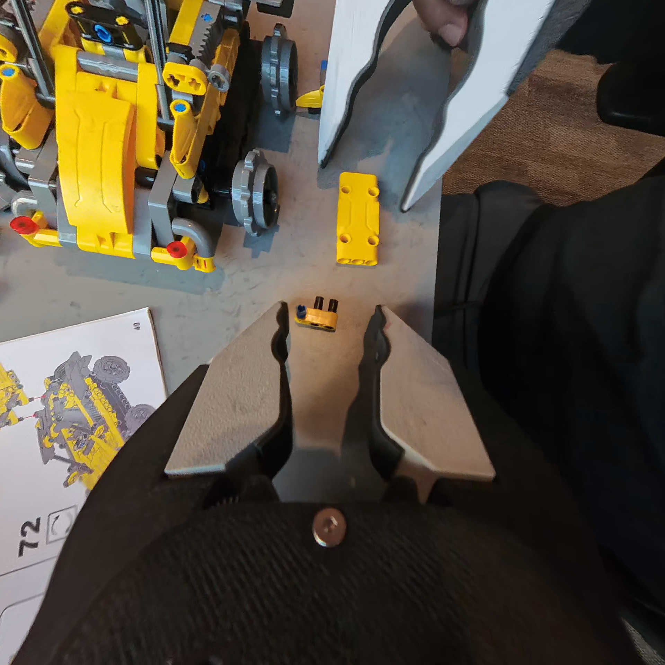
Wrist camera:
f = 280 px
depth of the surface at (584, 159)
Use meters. about 1.080 metres
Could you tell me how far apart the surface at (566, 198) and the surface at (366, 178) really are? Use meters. about 1.277 metres
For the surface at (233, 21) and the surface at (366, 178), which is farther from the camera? the surface at (366, 178)
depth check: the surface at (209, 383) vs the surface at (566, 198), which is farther the surface at (566, 198)
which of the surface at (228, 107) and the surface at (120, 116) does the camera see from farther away the surface at (228, 107)
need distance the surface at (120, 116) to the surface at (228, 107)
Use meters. about 0.059 metres
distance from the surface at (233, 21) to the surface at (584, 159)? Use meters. about 1.495 metres
